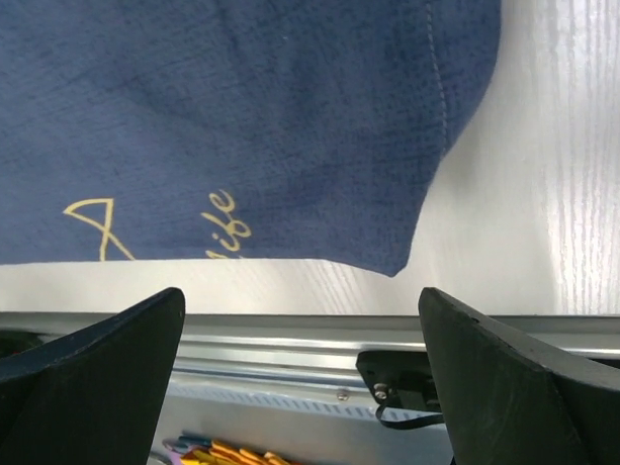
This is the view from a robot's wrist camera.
[request] Which one is less deep in the scene, the surface at (233, 373) or the surface at (459, 353)?
[reply] The surface at (459, 353)
[request] camera to the surface at (84, 294) distance pls
Use m. A rough figure will do.
[reply] Approx. 0.35 metres
[request] distance camera the surface at (278, 375)
Use m. A rough figure will do.
[reply] Approx. 0.35 metres
[request] Kindly provide the distance between the surface at (278, 375) and the surface at (337, 69). Use m. A rough figure will do.
[reply] Approx. 0.28 metres
